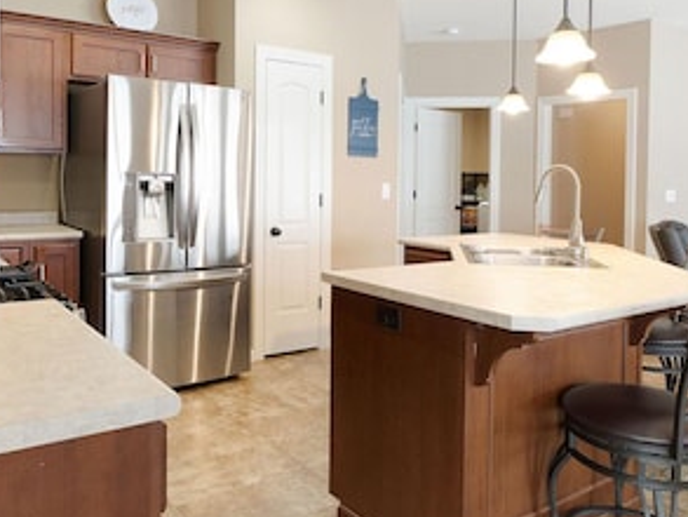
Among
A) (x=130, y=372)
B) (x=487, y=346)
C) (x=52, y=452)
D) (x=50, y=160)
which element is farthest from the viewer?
(x=50, y=160)

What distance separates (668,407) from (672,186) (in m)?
4.63

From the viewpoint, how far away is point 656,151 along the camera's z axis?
5.67 m

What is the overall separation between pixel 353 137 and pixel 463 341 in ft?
9.77

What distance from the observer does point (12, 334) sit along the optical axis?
138 cm

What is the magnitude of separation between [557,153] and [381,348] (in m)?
5.09

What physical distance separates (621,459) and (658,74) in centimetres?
469

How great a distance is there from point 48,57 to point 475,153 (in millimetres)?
5530

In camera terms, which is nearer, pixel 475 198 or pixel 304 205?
pixel 304 205

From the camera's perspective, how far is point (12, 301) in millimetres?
1734

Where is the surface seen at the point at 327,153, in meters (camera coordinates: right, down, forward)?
(-0.13, -0.75, 4.38)

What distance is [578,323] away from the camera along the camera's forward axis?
1588 mm

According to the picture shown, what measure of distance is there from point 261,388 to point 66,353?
8.41 feet

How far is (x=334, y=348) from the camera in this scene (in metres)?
2.25

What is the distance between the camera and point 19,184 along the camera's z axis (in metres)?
3.84

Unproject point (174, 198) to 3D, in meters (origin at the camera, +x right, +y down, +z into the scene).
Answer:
(-0.97, -0.35, 3.54)

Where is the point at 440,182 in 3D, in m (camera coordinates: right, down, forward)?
(1.10, -0.92, 7.33)

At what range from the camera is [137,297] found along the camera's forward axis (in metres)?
3.45

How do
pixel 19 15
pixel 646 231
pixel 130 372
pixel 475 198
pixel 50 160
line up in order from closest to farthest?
1. pixel 130 372
2. pixel 19 15
3. pixel 50 160
4. pixel 646 231
5. pixel 475 198

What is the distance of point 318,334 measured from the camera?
178 inches

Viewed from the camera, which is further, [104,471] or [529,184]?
[529,184]

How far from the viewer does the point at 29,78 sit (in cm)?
346

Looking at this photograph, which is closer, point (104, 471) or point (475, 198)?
point (104, 471)
